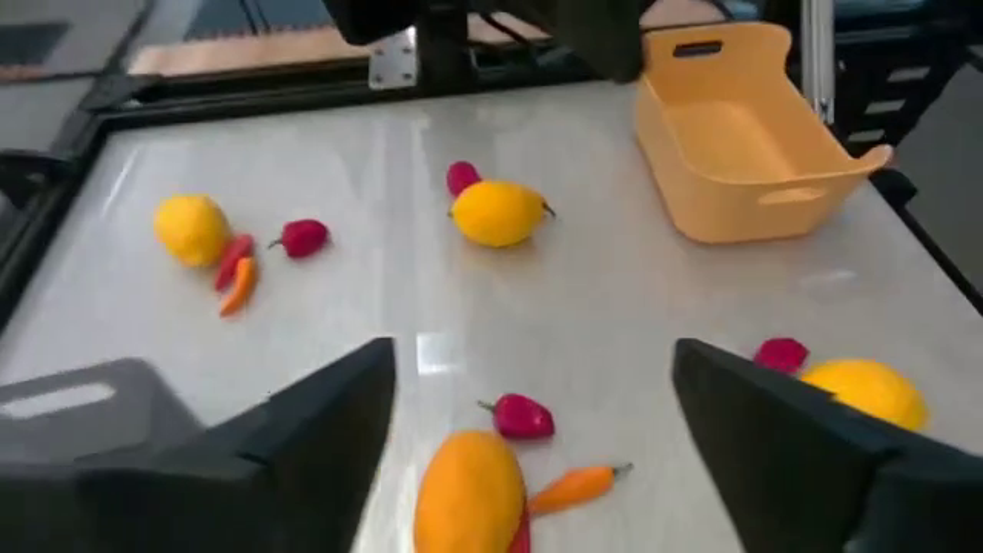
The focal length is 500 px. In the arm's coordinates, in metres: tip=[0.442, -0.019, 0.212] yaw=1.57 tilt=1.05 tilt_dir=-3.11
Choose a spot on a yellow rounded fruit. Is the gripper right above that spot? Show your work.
Yellow rounded fruit: at (472, 489)
Spot straight below the gripper: below the image
Gap right in the image ≈ -0.029 m
Gap up in the image ≈ 0.023 m
Image right, in the arm's axes = (cos(yaw), sin(yaw)) = (cos(1.57), sin(1.57)) = (0.001, 1.000)
Image up, in the arm's axes = (-sin(yaw), cos(yaw)) = (-1.000, 0.001)
Move = gap right × image right + gap up × image up = -0.029 × (0.001, 1.000) + 0.023 × (-1.000, 0.001) = (-0.023, -0.029) m
Goal = tip + move = (0.442, -0.019) + (-0.023, -0.029) = (0.419, -0.048) m
Length of the move = √((-0.023)² + (-0.029)²) = 0.037 m
Lined up (within 0.02 m)? 0.037 ≥ 0.02, so no
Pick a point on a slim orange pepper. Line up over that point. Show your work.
Slim orange pepper: at (248, 268)
Spot straight below the gripper: below the image
Gap right in the image ≈ -0.218 m
Gap up in the image ≈ 0.206 m
Image right, in the arm's axes = (cos(yaw), sin(yaw)) = (cos(1.57), sin(1.57)) = (0.001, 1.000)
Image up, in the arm's axes = (-sin(yaw), cos(yaw)) = (-1.000, 0.001)
Move = gap right × image right + gap up × image up = -0.218 × (0.001, 1.000) + 0.206 × (-1.000, 0.001) = (-0.206, -0.218) m
Goal = tip + move = (0.442, -0.019) + (-0.206, -0.218) = (0.236, -0.237) m
Length of the move = √((-0.206)² + (-0.218)²) = 0.300 m
Lined up before moving (within 0.02 m)? 0.300 ≥ 0.02, so no
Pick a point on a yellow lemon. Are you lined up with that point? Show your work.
Yellow lemon: at (868, 386)
Spot straight below the gripper: below the image
Gap right in the image ≈ 0.188 m
Gap up in the image ≈ 0.075 m
Image right, in the arm's axes = (cos(yaw), sin(yaw)) = (cos(1.57), sin(1.57)) = (0.001, 1.000)
Image up, in the arm's axes = (-sin(yaw), cos(yaw)) = (-1.000, 0.001)
Move = gap right × image right + gap up × image up = 0.188 × (0.001, 1.000) + 0.075 × (-1.000, 0.001) = (-0.075, 0.188) m
Goal = tip + move = (0.442, -0.019) + (-0.075, 0.188) = (0.367, 0.169) m
Length of the move = √((-0.075)² + 0.188²) = 0.202 m
Lined up (within 0.02 m)? 0.202 ≥ 0.02, so no
